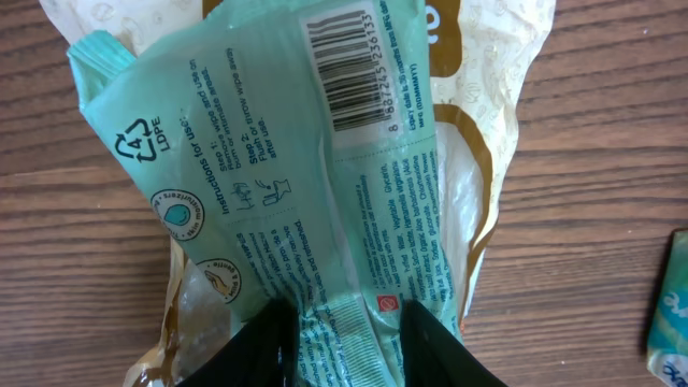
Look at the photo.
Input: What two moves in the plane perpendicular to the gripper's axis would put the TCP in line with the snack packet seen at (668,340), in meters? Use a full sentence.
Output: To center the snack packet seen at (668,340) on the tool axis, the gripper moves 0.148 m right and 0.057 m down.
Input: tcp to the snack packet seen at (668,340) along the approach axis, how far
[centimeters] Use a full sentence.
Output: Along the tool axis, the snack packet seen at (668,340) sits beyond the tool tip by 4.2 cm.
